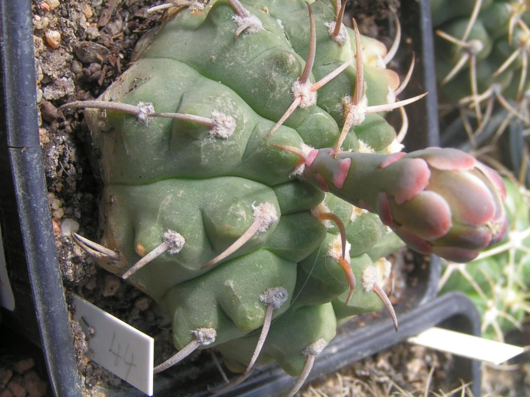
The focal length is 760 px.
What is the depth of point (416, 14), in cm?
15.4
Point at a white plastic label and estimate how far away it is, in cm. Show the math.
Pixel: (466, 346)
Endpoints: (409, 338), (520, 353)
Size in pixels = sqrt((520 - 409)^2 + (353 - 338)^2) = 112 px
True size ≈ 2.2 cm
Distance from the camera = focal length * true size / size in pixels = 760 * 2.2 / 112 = 14.9 cm
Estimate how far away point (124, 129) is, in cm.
10.3
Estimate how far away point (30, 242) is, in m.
0.104
